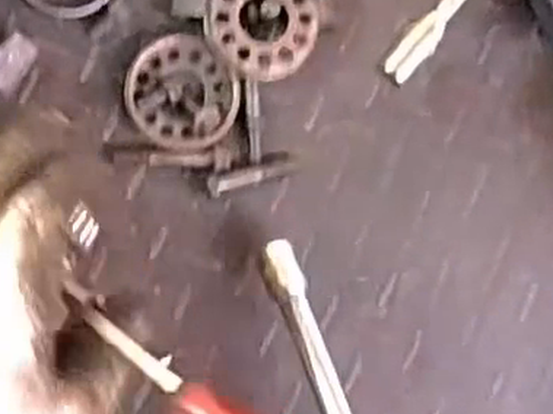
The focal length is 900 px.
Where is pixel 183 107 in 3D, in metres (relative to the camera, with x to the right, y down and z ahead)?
(-0.057, -0.060, 0.539)

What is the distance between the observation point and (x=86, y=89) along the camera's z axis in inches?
20.77

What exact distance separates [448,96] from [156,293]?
22.1 cm

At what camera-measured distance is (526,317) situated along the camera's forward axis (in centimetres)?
60.0

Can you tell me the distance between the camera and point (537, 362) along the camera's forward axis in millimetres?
601

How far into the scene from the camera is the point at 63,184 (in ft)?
1.097

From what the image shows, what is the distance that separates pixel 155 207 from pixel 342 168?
0.118 m

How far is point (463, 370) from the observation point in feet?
1.931

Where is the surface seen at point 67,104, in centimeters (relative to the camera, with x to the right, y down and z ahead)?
(-12.5, -6.1, 52.6)

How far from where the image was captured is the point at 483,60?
59.5 cm

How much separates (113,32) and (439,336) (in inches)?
10.63

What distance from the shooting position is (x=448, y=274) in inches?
23.16

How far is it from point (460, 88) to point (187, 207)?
0.618 ft

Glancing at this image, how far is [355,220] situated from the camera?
1.885 ft

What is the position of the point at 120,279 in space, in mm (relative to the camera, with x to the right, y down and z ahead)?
(-93, 43, 531)

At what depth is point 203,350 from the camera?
21.41 inches
